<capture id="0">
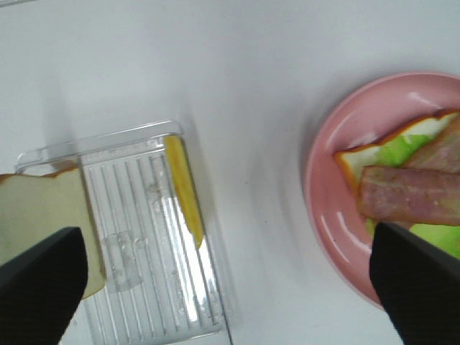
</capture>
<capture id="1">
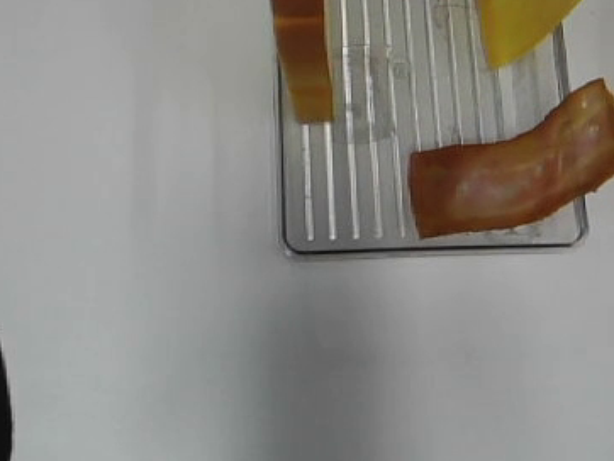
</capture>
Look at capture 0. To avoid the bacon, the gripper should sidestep left.
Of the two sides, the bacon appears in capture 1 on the right.
